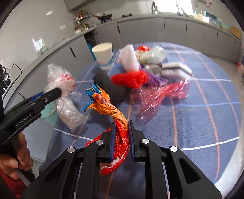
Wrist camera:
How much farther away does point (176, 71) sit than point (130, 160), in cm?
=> 3.7 cm.
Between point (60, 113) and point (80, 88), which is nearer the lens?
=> Point (60, 113).
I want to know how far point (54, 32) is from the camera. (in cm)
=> 104.7 cm.
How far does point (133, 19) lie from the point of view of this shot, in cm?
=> 114.9 cm.
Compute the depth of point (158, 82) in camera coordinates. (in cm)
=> 18.4 cm.
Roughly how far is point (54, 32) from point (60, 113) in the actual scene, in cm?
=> 187.7 cm.
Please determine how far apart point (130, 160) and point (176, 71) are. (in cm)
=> 18.6 cm.
